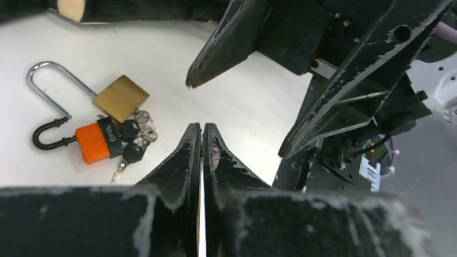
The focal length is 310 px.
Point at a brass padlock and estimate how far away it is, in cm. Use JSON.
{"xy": [120, 97], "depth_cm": 38.4}
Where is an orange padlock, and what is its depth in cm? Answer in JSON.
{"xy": [92, 141], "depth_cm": 33.8}
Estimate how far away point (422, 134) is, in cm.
64.6
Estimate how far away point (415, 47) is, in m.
0.158
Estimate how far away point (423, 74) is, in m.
0.408
